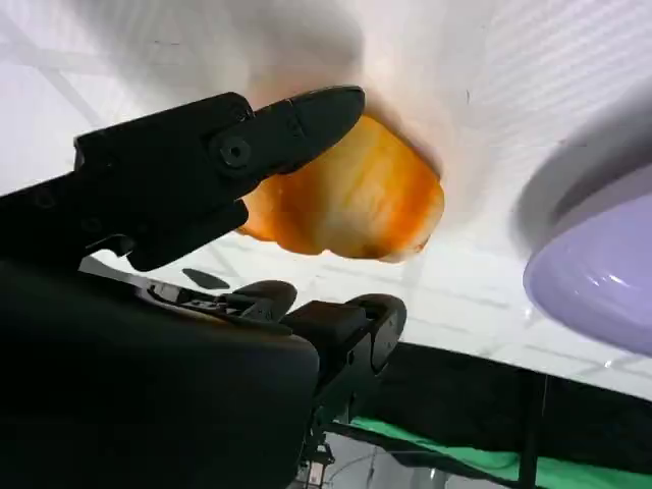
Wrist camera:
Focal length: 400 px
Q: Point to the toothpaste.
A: The camera can't see the toothpaste from here.
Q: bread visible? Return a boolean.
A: true
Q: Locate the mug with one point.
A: I can't answer that: there isn't a mug in the photo.
